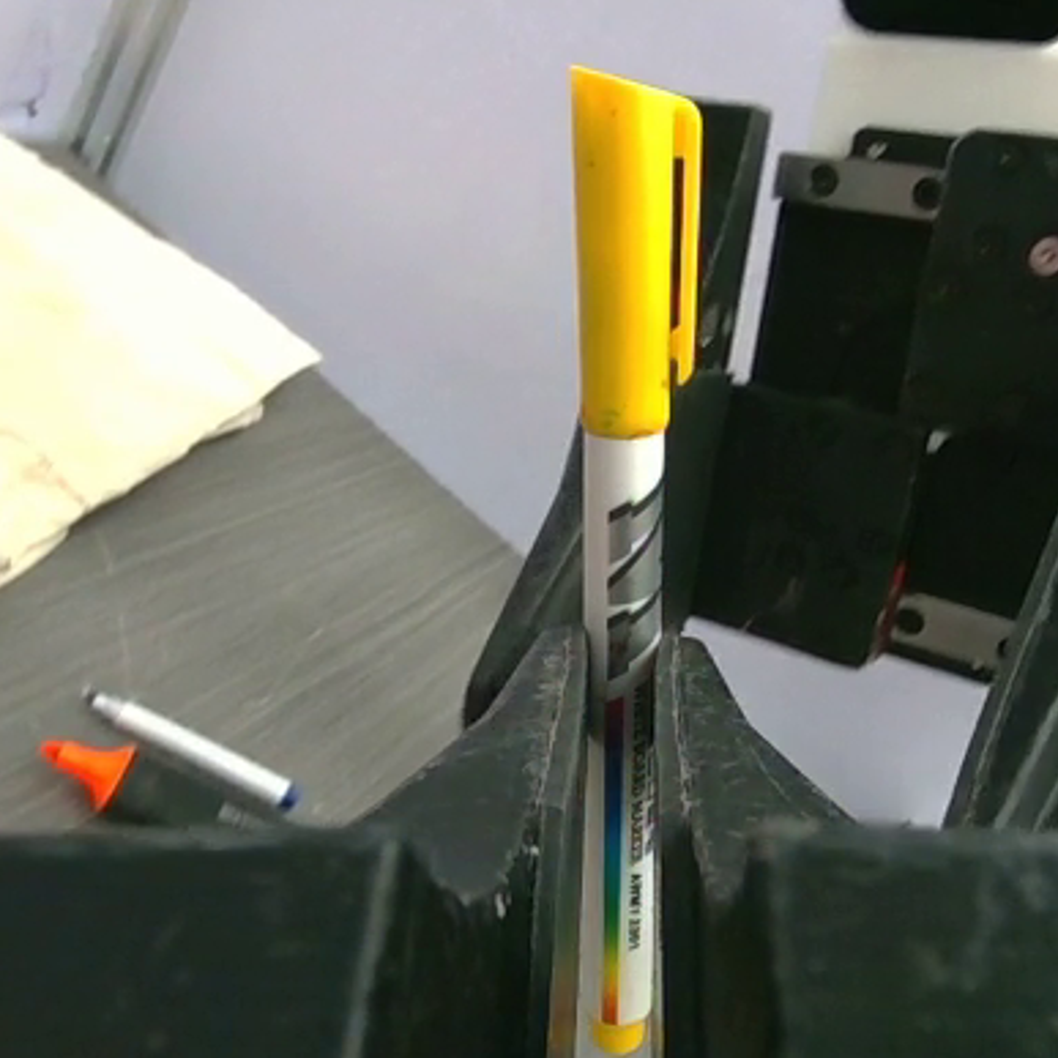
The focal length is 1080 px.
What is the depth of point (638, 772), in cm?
14.7
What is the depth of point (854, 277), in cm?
20.5
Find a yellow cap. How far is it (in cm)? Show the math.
Location: (635, 135)
Edge pixels: (636, 86), (636, 436)
Apparent size = 436 - 86 = 350 px
True size: about 3.9 cm
Depth = focal length * true size / apparent size = 1080 * 3.9 / 350 = 12.0 cm
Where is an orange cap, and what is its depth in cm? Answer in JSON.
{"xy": [99, 766], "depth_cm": 35.8}
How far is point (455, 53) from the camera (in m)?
0.650
